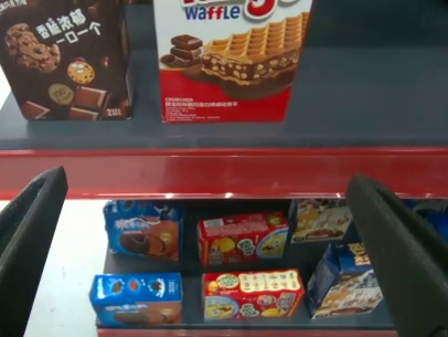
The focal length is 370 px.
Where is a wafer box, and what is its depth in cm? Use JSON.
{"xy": [230, 40], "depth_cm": 22.2}
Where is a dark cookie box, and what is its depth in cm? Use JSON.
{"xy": [59, 40], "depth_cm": 23.1}
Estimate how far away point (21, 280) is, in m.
0.093
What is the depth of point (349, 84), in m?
0.319
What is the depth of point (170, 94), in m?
0.256
